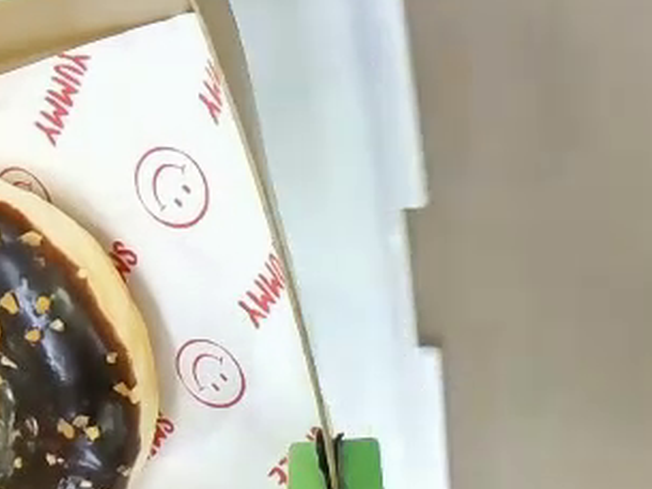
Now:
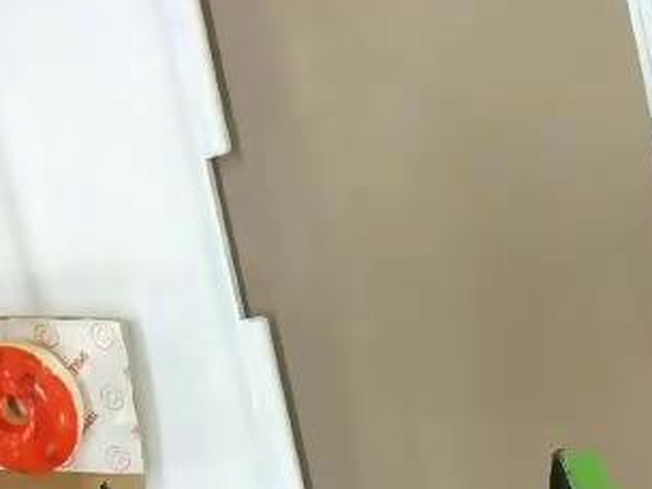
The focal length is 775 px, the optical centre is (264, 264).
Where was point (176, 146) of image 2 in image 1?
[369, 186]
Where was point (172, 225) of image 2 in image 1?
[356, 256]
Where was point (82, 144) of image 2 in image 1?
[272, 171]
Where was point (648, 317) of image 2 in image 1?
out of view
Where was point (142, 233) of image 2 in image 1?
[326, 260]
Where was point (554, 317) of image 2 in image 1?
out of view
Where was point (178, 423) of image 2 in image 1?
[339, 420]
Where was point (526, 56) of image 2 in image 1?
out of view
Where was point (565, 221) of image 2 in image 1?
out of view
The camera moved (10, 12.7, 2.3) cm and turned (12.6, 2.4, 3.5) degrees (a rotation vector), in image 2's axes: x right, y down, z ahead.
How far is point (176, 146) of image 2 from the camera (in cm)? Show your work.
In image 1: (369, 186)
Lens distortion: small
With the camera's turn undone = (369, 186) rotated by (-12.6, -2.4, -3.5) degrees = (336, 352)
Parallax in y = 352 - 146 = 206 px
Pixels from centre = 352 - 264 = 88 px
Depth = (focal length × move down - pixels from centre × move ahead) / parallax = (775 × 12.7 - 88 × 2.3) / 206 = (9842.5 - 202.4) / 206 = 9640.1 / 206 = 46.8 cm
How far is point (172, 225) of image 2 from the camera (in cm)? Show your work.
In image 1: (356, 256)
Lens distortion: small
With the camera's turn undone = (356, 256) rotated by (-12.6, -2.4, -3.5) degrees = (329, 424)
Parallax in y = 424 - 225 = 199 px
Pixels from centre = 424 - 264 = 160 px
Depth = (focal length × move down - pixels from centre × move ahead) / parallax = (775 × 12.7 - 160 × 2.3) / 199 = (9842.5 - 368) / 199 = 9474.5 / 199 = 47.6 cm
